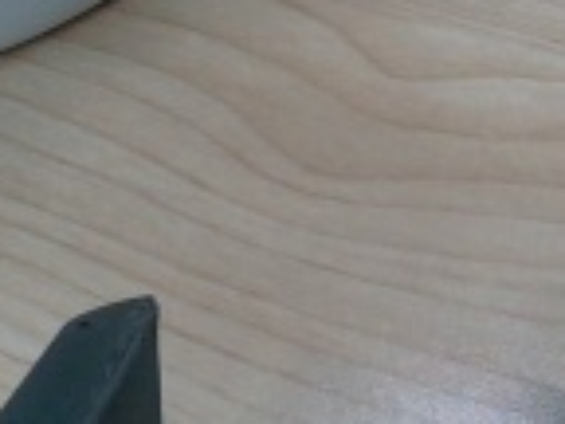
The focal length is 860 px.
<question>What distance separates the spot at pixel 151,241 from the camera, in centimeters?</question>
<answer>around 13.7 cm</answer>
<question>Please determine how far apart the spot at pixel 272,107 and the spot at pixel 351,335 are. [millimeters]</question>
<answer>around 48 mm</answer>
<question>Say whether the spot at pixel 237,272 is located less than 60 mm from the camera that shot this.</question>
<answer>no</answer>
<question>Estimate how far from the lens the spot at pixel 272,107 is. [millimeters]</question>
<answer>around 152 mm</answer>
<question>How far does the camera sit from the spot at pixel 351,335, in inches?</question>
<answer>around 4.8 in</answer>
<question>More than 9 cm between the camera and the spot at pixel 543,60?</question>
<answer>yes</answer>
